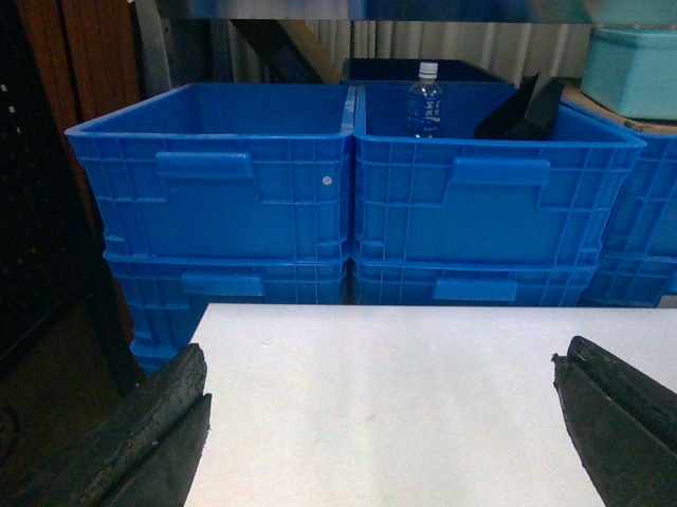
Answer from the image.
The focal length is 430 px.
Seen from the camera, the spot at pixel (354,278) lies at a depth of 560 mm.
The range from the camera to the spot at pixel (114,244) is 517 mm.
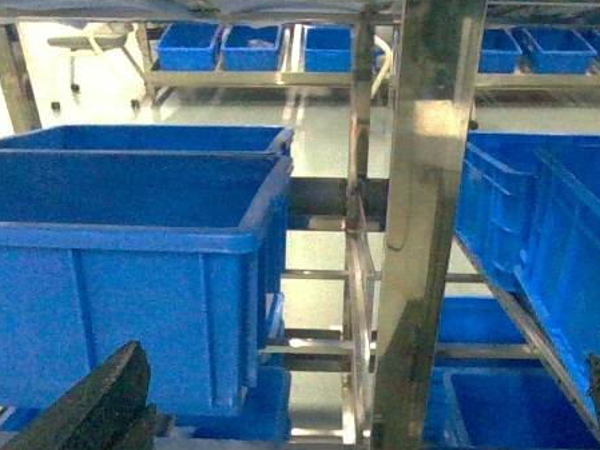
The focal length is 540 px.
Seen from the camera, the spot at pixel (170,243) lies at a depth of 395 mm.
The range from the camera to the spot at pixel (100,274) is 419 mm.
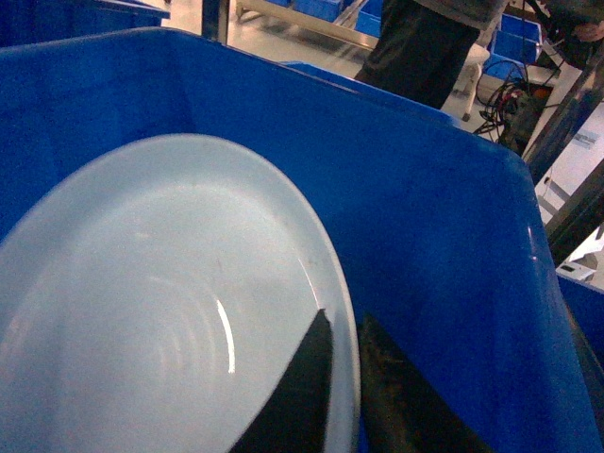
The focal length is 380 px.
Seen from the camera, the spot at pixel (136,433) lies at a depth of 119 mm.
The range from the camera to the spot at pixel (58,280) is 160 mm.
